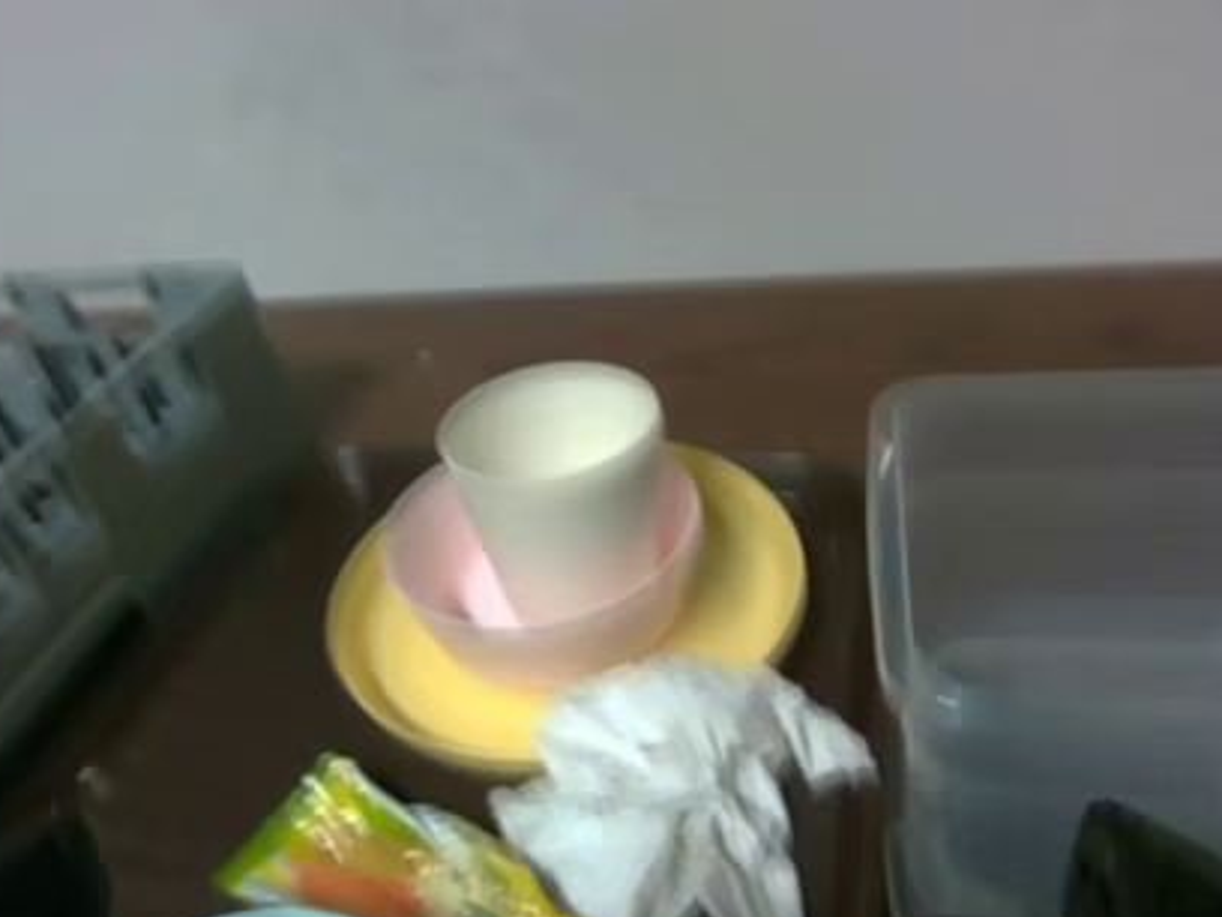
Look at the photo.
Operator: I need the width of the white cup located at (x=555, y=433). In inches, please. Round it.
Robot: Close to 3 inches.
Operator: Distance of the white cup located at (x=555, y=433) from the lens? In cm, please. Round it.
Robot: 36 centimetres from the camera.
